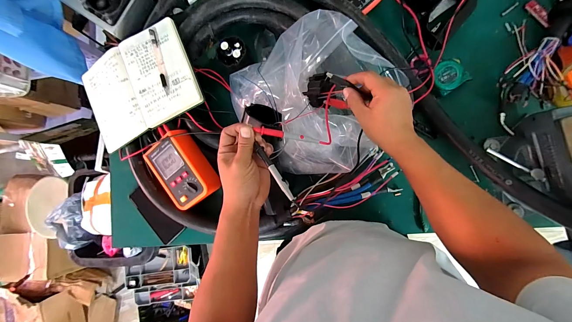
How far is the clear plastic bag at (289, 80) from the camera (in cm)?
47.7
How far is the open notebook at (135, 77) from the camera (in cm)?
57.7
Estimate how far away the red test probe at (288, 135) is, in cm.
36.9
